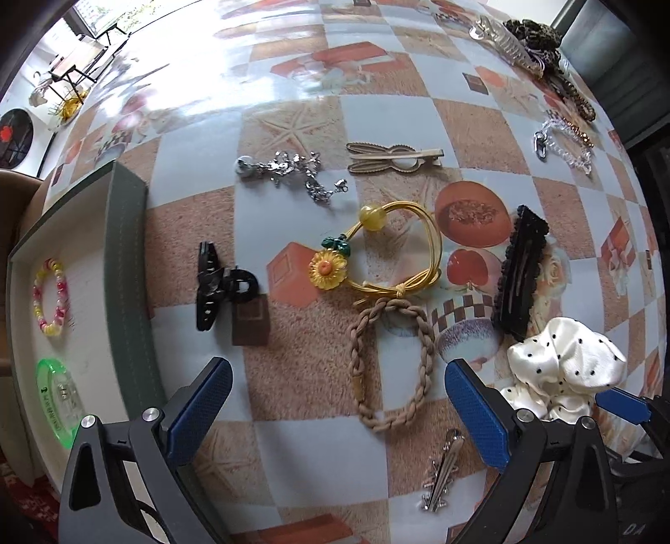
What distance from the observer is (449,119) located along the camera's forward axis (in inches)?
5.44

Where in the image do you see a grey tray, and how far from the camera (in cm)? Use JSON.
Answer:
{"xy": [125, 272], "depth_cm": 10.4}

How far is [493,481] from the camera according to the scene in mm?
112

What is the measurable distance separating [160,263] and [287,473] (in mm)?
138

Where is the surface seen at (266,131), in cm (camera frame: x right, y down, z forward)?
(-4.4, -9.5, 13.4)

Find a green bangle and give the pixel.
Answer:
[57,399]

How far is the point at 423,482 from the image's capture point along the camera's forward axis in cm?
11.2

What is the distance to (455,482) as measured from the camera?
0.367 feet

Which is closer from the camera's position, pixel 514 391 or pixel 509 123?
pixel 514 391

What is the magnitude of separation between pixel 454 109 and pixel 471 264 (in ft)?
0.38

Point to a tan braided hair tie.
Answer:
[389,364]

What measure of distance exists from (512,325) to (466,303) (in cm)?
3.0

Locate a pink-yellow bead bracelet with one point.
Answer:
(52, 297)

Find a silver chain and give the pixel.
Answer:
(292,167)

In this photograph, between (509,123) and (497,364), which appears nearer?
(497,364)

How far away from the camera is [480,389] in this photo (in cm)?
8.0

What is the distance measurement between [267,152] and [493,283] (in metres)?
0.15

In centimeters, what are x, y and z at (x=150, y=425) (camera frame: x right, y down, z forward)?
(-5.8, 4.3, 5.6)

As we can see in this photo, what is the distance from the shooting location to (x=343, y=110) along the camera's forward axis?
0.448ft

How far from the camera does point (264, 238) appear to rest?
126 mm

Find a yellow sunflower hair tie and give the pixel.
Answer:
(377, 250)

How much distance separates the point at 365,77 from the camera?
0.463ft

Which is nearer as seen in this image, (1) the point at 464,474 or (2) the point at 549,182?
(1) the point at 464,474
